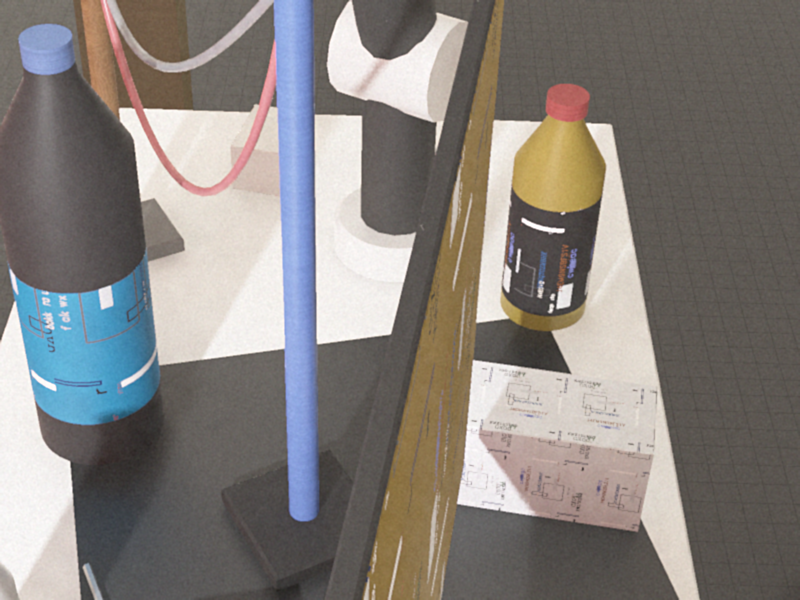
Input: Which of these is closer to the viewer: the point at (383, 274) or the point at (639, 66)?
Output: That would be the point at (383, 274).
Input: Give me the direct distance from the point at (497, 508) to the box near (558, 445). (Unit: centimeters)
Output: Somewhere around 7.7 centimeters.
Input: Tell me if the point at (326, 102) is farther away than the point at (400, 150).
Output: Yep
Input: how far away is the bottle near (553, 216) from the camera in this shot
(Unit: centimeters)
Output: I'd estimate 102.9 centimeters.
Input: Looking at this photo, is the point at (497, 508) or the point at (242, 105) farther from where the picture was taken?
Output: The point at (242, 105) is more distant.
